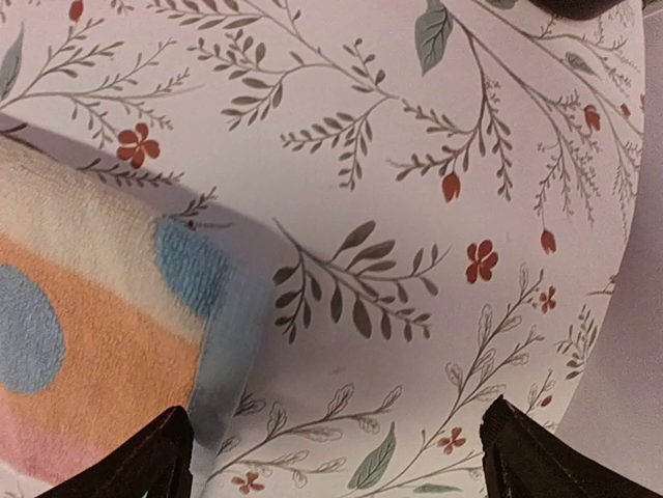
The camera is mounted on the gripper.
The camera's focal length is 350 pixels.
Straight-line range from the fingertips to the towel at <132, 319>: 2.7 in.
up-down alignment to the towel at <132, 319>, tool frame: Up by 1.1 in.
